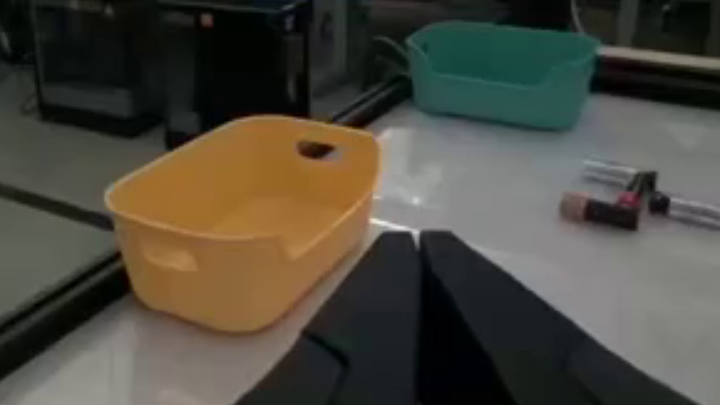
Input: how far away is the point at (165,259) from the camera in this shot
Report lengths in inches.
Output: About 15.0 inches.
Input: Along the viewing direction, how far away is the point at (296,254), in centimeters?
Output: About 39.3 centimeters.
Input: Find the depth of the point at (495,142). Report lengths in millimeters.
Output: About 629 millimeters.
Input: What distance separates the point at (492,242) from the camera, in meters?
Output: About 0.485 meters.
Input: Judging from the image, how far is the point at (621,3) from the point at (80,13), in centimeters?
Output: About 206.7 centimeters.
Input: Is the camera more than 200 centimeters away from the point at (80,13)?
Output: Yes.
